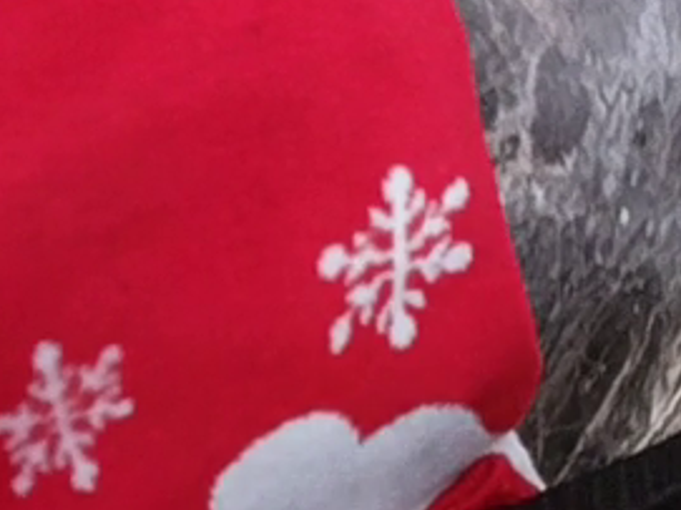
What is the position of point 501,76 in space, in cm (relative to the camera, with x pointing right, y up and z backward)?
(2.2, 2.5, -11.7)

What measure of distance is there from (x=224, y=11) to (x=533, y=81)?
0.058 m

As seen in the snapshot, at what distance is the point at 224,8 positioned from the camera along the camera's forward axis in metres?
0.079

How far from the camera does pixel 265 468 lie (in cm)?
9.0

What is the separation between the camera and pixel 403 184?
96mm

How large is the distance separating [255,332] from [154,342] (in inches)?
0.44

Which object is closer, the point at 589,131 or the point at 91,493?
the point at 91,493

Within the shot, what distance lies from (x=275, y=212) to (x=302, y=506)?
0.033m

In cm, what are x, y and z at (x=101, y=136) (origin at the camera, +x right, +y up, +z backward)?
(-2.1, 1.1, -7.4)

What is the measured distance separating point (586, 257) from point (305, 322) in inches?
2.49

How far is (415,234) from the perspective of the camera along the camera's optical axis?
98mm

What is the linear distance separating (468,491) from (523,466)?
1.3cm

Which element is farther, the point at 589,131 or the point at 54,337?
the point at 589,131

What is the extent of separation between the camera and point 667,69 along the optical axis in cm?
14.8

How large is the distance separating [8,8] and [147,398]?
1.52 inches

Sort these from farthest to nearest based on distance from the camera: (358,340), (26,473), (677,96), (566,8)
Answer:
(677,96)
(566,8)
(358,340)
(26,473)

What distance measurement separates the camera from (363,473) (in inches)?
3.89

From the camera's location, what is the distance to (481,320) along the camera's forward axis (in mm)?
107

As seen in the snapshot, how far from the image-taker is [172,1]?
76mm

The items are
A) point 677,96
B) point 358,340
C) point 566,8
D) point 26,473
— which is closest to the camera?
point 26,473

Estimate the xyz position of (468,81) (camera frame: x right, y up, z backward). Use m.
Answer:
(0.016, 0.021, -0.102)

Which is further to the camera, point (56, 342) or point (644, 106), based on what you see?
point (644, 106)

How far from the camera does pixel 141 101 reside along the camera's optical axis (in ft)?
0.248
